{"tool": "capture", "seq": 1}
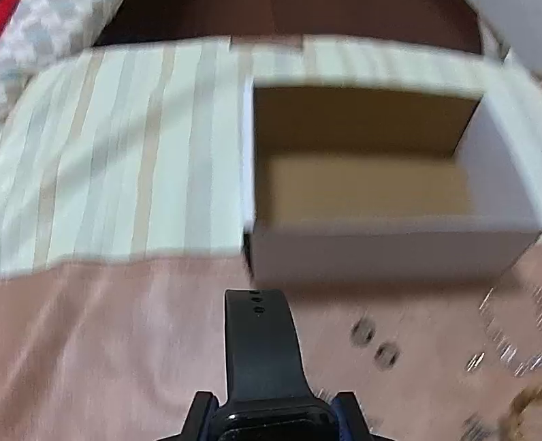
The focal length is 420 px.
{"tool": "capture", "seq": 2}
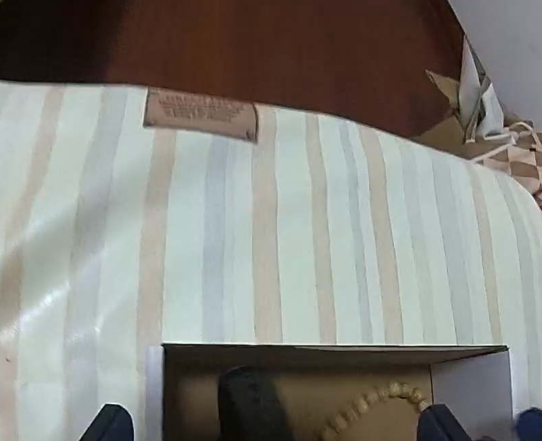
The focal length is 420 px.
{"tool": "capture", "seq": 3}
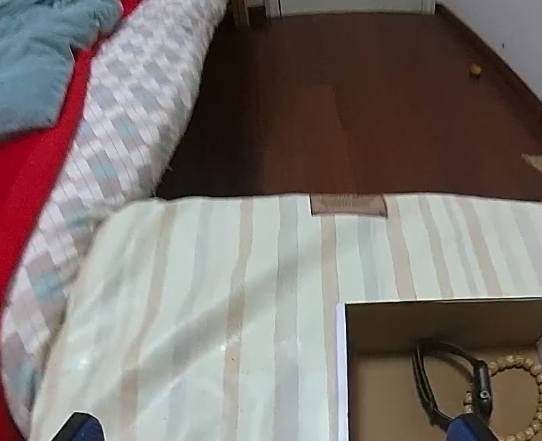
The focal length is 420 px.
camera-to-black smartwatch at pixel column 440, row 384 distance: 27.8 cm
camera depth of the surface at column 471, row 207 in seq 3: 39.9 cm
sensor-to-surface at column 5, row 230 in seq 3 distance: 37.4 cm
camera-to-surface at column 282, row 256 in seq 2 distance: 24.8 cm
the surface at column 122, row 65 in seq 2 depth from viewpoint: 83.4 cm
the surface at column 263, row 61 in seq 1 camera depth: 39.6 cm
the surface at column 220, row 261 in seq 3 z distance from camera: 38.0 cm
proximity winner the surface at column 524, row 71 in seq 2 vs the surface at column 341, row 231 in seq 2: the surface at column 341, row 231 in seq 2
